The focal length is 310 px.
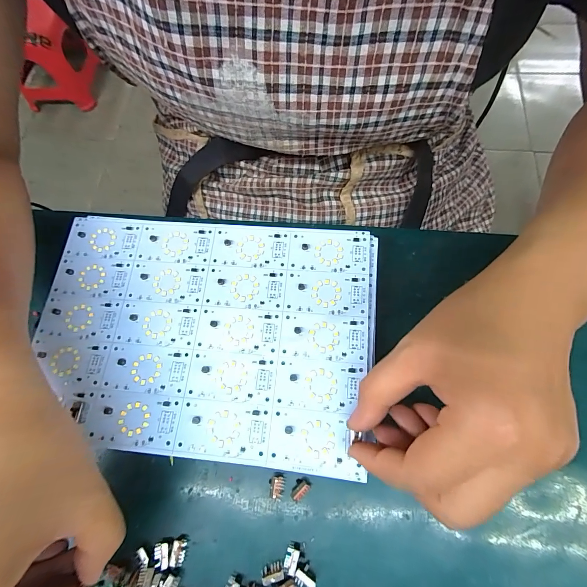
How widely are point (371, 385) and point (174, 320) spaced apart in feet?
0.469

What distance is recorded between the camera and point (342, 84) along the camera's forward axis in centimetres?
16.7

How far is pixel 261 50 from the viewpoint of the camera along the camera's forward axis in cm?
16.0

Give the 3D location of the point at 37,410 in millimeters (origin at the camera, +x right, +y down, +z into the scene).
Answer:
(-133, 60, 160)

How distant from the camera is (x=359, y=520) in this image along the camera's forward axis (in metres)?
0.197

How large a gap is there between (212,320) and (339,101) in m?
0.160

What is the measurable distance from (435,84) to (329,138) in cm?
6.9

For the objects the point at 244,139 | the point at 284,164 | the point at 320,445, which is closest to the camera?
the point at 320,445

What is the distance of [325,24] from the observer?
0.148m

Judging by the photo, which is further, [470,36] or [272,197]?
[272,197]

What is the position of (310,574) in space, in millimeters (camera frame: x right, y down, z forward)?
(10, 170, 187)

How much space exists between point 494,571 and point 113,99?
68.08 inches

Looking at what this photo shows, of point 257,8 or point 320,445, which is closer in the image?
point 257,8

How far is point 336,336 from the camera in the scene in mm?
213

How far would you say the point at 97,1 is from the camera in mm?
158

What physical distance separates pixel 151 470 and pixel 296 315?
0.146 meters

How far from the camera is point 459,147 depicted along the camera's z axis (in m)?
0.311

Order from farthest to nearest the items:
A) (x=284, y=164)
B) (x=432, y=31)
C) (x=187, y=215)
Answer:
(x=187, y=215)
(x=284, y=164)
(x=432, y=31)

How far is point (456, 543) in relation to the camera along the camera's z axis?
189 millimetres

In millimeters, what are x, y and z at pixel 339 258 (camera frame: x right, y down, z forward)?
(34, -26, 230)

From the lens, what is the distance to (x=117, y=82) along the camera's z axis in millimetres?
1322

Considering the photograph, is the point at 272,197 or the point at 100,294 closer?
the point at 100,294

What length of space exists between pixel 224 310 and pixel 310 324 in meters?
0.063
